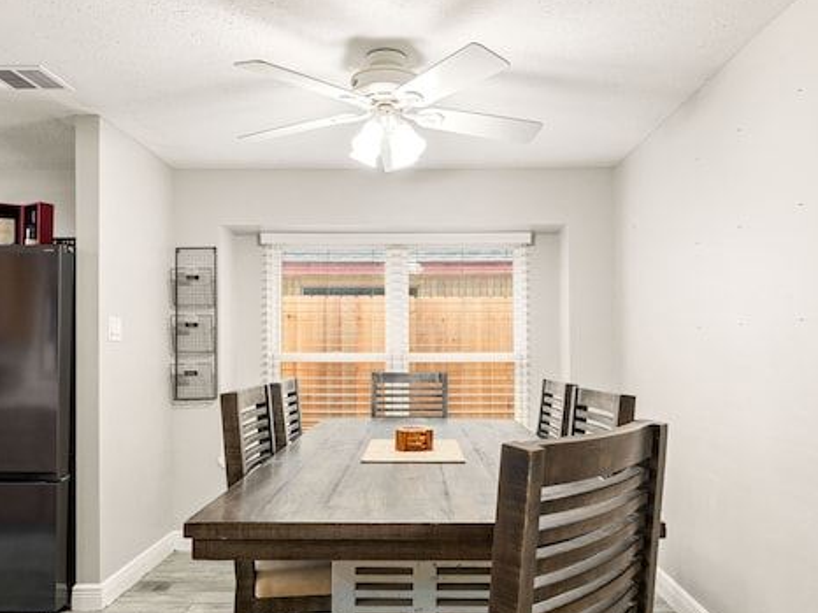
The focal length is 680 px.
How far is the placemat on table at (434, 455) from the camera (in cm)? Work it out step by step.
Endpoints: (363, 452), (463, 453)
Real size ~ 32.7 cm
Size in pixels = sqrt((463 - 363)**2 + (453 - 452)**2) = 100 px
Depth = focal length * real size / size in pixels = 680 * 32.7 / 100 = 222.4 cm
